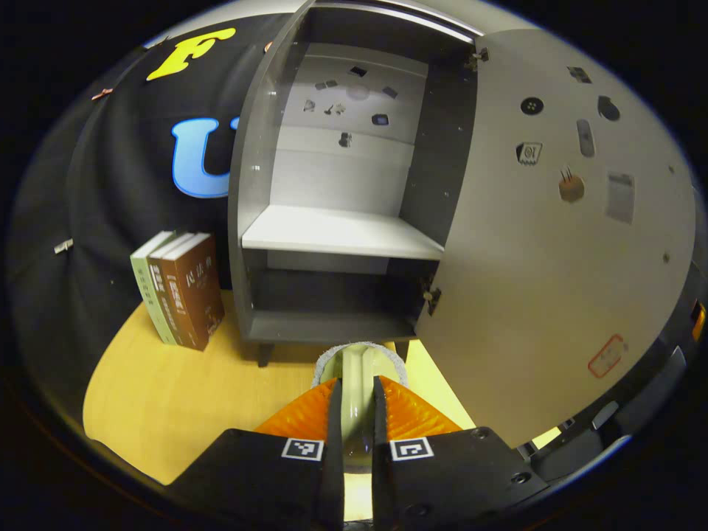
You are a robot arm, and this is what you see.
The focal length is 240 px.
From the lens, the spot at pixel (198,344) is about 425 mm away.
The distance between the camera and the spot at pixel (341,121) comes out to 510 mm.
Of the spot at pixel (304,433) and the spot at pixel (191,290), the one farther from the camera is the spot at pixel (191,290).
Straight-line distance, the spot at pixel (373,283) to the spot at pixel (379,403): 531 mm.
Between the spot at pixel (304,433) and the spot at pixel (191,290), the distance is 456 mm.
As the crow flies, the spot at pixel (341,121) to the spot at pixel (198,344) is 713 mm.
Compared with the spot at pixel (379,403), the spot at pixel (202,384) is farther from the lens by 256 mm.
